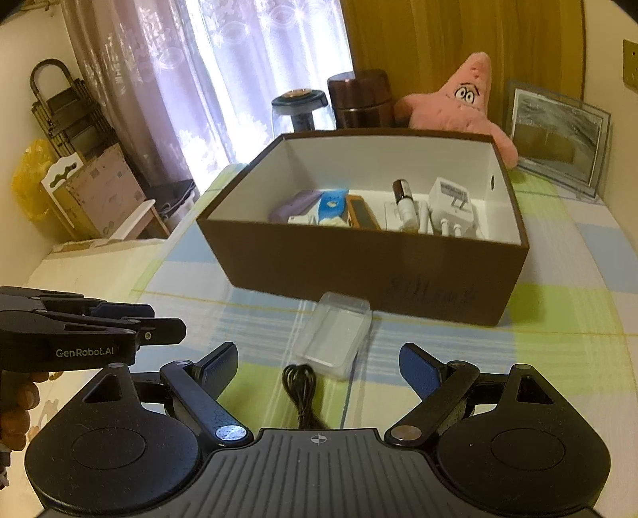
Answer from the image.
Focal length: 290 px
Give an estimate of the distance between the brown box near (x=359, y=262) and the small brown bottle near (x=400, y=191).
approximately 158 mm

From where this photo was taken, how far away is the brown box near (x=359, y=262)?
approximately 281 mm

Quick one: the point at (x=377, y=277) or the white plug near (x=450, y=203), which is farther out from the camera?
the white plug near (x=450, y=203)

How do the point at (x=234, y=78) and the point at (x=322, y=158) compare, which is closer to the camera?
the point at (x=322, y=158)

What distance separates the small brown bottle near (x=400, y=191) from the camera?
approximately 378 mm

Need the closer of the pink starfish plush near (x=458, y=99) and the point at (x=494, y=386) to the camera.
the point at (x=494, y=386)

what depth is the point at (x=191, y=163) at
approximately 1697 mm

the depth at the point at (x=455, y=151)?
approximately 383 mm

